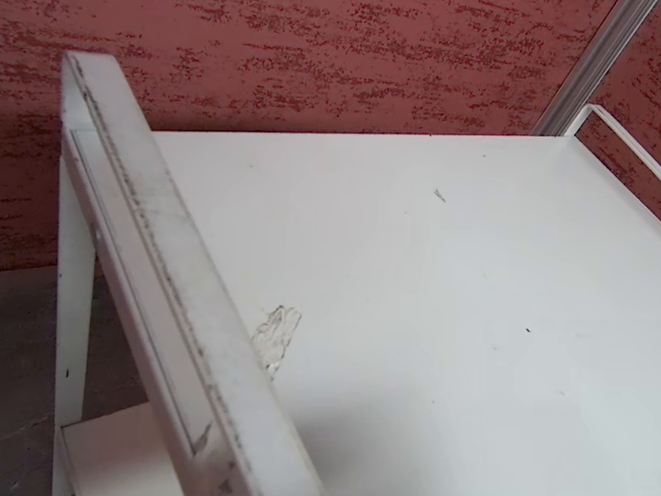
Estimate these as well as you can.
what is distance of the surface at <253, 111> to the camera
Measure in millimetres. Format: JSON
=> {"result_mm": 541}
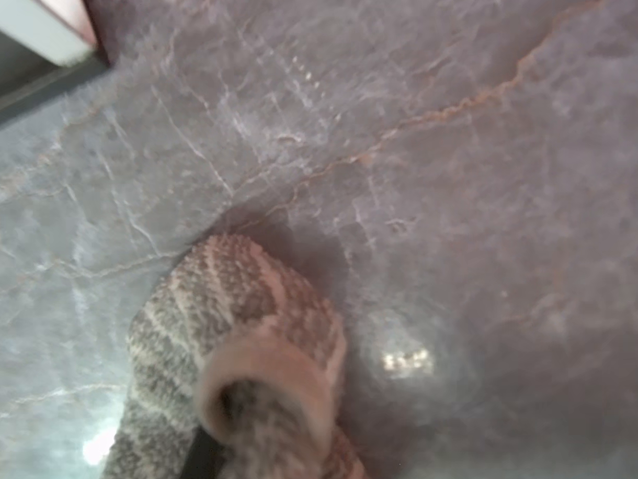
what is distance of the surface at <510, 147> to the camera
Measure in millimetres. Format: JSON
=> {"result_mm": 116}
